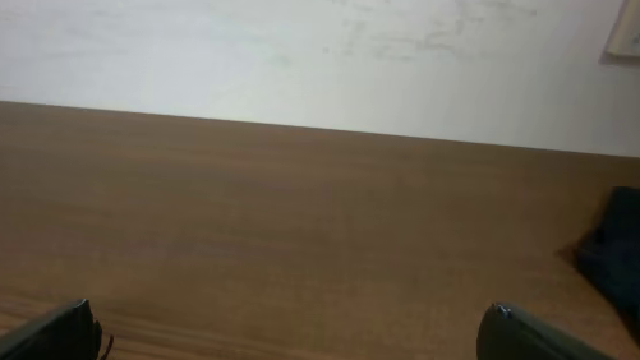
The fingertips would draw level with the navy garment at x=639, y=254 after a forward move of 23cm.
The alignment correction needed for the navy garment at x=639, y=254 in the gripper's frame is 31cm to the right and 15cm down.
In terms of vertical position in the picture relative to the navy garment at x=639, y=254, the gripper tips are further down.
